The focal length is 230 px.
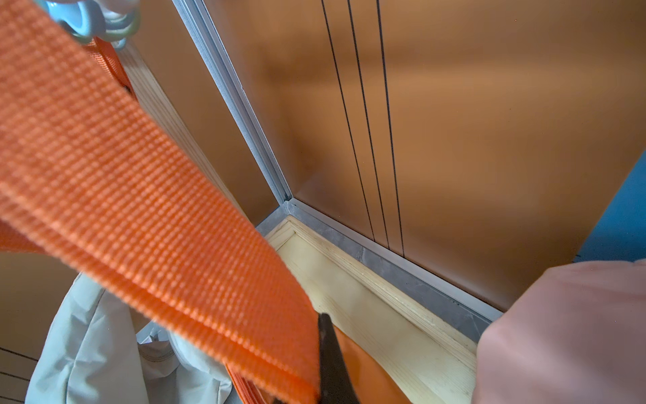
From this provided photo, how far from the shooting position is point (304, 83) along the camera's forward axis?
1.207 ft

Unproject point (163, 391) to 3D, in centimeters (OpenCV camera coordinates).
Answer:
(-24.9, 29.6, 37.1)

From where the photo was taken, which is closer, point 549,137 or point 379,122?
point 549,137

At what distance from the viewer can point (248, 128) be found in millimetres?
588

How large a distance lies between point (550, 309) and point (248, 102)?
23.87 inches

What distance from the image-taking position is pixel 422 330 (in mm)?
350

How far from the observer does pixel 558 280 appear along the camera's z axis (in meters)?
0.203

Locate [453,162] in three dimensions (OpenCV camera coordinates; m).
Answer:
(0.163, -0.038, 0.268)

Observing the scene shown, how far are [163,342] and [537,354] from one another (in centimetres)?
55.1

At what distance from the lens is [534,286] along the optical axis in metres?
0.220

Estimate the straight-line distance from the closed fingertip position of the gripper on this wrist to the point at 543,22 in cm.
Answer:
23.7

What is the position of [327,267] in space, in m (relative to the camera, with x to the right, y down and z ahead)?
(0.025, 0.140, 0.482)

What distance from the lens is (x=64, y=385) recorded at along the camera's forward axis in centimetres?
25.5

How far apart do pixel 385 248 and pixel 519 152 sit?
323 millimetres

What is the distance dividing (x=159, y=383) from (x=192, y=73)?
21.77 inches

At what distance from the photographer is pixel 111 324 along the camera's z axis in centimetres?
29.9

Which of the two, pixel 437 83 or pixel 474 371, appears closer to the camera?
pixel 437 83

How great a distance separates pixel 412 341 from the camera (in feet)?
1.137

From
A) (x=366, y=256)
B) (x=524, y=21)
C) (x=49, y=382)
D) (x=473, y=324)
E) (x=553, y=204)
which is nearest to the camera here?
(x=524, y=21)

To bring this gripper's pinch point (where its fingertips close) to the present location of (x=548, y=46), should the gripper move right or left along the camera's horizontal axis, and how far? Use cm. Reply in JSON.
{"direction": "right", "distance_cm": 16.7}

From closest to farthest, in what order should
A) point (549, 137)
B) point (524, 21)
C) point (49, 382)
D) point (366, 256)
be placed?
point (524, 21), point (549, 137), point (49, 382), point (366, 256)

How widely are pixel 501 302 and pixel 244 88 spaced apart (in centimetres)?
62.4

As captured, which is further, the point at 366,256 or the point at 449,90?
the point at 366,256

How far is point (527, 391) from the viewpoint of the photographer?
0.715 feet

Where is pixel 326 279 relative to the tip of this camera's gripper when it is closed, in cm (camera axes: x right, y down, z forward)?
(2.1, 10.6, 36.9)

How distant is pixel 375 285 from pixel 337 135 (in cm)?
24.9

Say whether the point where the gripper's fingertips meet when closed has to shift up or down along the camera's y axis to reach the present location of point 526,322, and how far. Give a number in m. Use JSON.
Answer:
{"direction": "down", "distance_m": 0.065}
